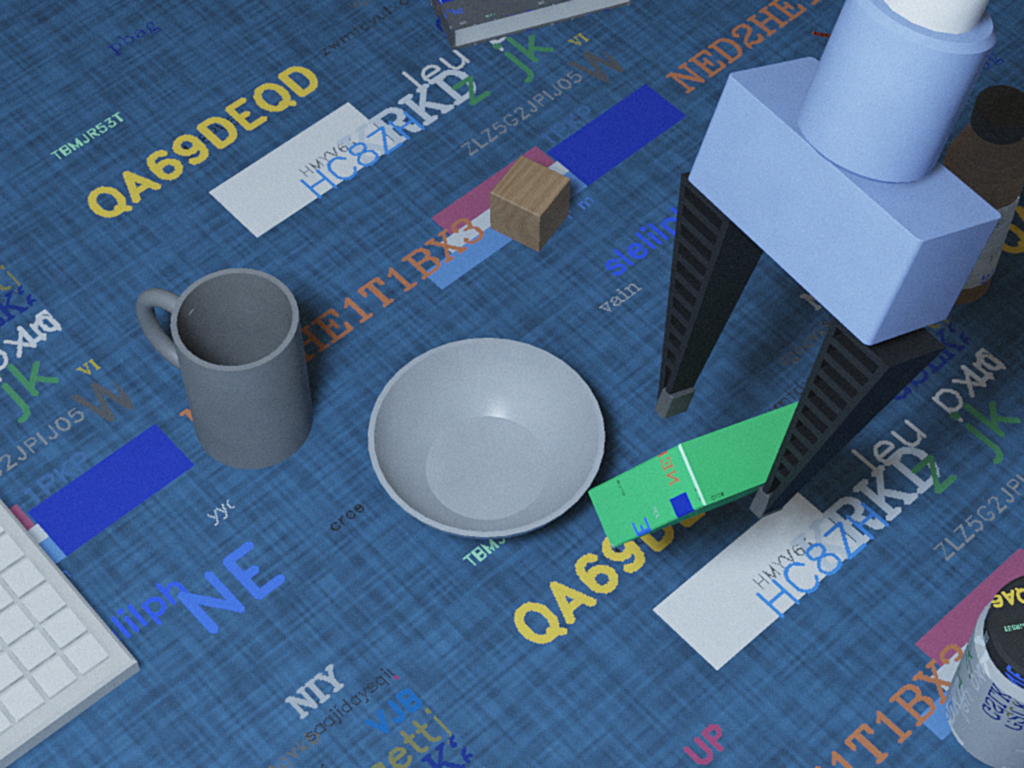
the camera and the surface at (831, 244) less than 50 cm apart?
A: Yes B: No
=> B
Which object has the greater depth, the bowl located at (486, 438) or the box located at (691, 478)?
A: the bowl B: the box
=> A
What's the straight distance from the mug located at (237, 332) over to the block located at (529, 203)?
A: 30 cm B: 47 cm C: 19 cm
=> C
